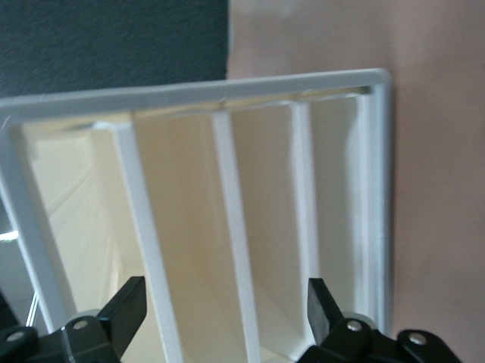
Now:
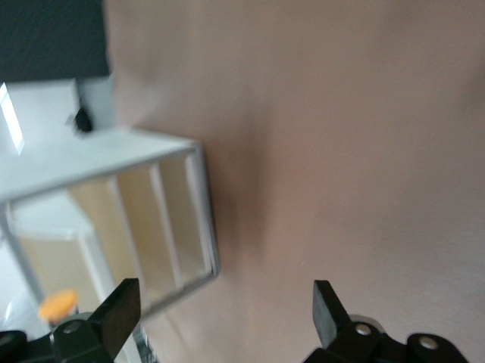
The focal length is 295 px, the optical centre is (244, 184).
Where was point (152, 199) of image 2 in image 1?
[289, 176]
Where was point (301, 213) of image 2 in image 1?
out of view
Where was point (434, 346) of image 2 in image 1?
on the gripper
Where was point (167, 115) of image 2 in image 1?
[313, 53]
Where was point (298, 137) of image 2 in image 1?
out of view
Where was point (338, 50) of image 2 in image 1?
out of view
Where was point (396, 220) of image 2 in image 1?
out of view
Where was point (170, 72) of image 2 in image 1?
out of view
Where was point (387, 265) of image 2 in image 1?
out of view
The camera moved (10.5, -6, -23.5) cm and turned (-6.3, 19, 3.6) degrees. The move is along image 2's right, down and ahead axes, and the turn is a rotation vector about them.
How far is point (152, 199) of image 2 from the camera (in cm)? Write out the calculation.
Match in image 1: (289, 176)
Lens distortion: small
Corrected for the turn = (289, 176) rotated by (6.3, -19, -3.6) degrees = (189, 143)
Parallax in y = 143 − 199 = -56 px
Pixels from centre = 143 − 184 = -41 px
Depth = (focal length × move down − pixels from centre × move ahead) ÷ parallax = (295 × (-6) − (-41) × (-23.5)) ÷ (-56) = (-1770 − 963.5) ÷ (-56) = -2733.5 ÷ (-56) = 48.8 cm
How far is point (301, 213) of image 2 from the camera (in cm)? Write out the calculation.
Match in image 1: out of view, so can't triangulate
Estimated depth ≈ 36.7 cm
